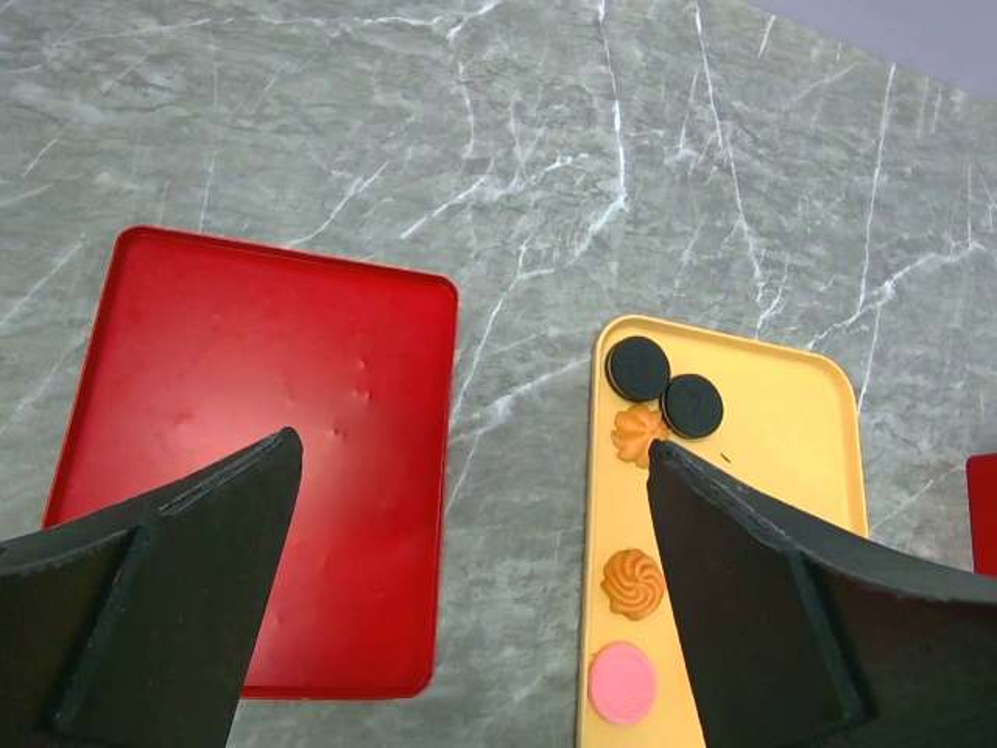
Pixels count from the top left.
<question>If a conveyor moved the orange flower cookie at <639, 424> sideways until it reached the gripper, would it carry the orange flower cookie right or left in the camera image?</question>
<answer>left</answer>
<question>Poking the red tray at <226, 342> so it moves away from the image's vertical centre line: left or right side?</question>
<answer>right</answer>
<question>Which side edge of the image, right or left, would the red tray at <226, 342> reach first if pushed sideways along the shortest route out?</question>
<answer>left</answer>
